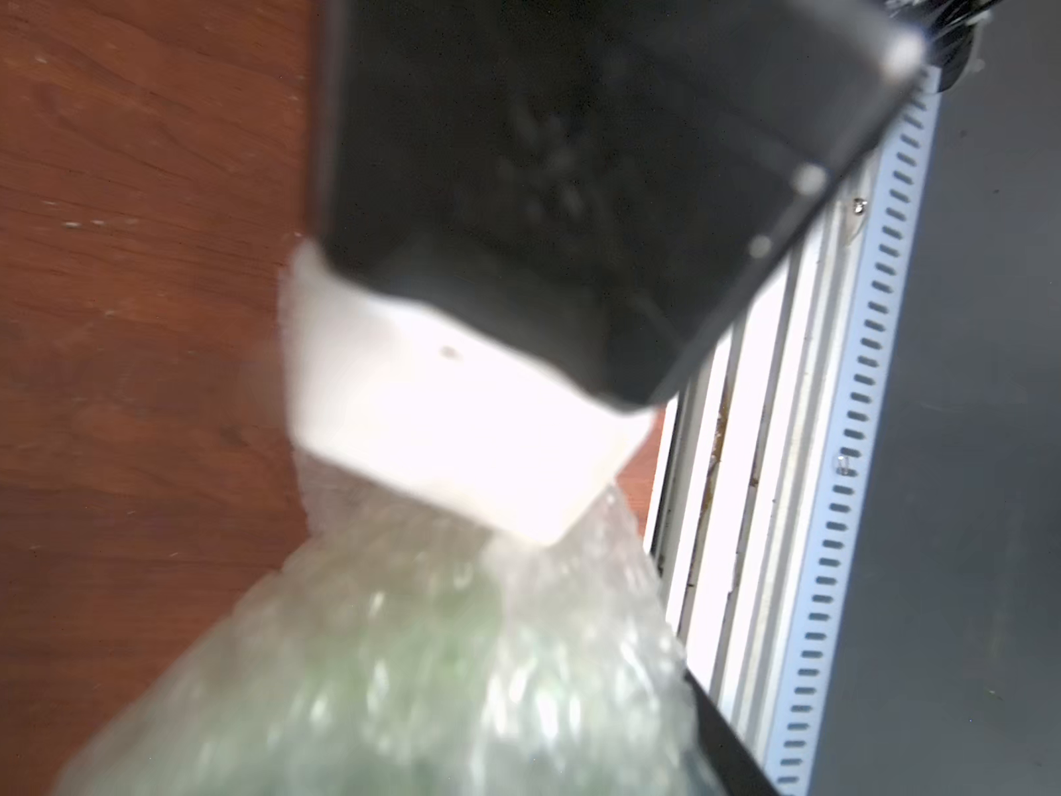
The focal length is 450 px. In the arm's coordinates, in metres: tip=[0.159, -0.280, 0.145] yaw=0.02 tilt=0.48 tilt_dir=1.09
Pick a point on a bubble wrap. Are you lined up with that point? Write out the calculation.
Bubble wrap: pixel (437, 659)
Going straight down, the gripper lands at: (487, 505)
Error right in the picture ≈ -0.023 m
Error up in the picture ≈ 0.026 m (measured parallel to the ground, though from here the point appears below the landing spot)
Picture right, in the arm's axes = (cos(yaw), sin(yaw)) = (cos(0.02), sin(0.02)) = (1.000, 0.020)
Picture up, in the arm's axes = (-sin(yaw), cos(yaw)) = (-0.020, 1.000)
Move = error right · picture right + error up · picture up = -0.023 · (1.000, 0.020) + 0.026 · (-0.020, 1.000) = (-0.024, 0.026) m
Target = tip + move = (0.159, -0.280) + (-0.024, 0.026) = (0.135, -0.254) m
Distance to move = √((-0.024)² + 0.026²) = 0.035 m
Lined up (within 0.02 m)? 0.035 ≥ 0.02, so no
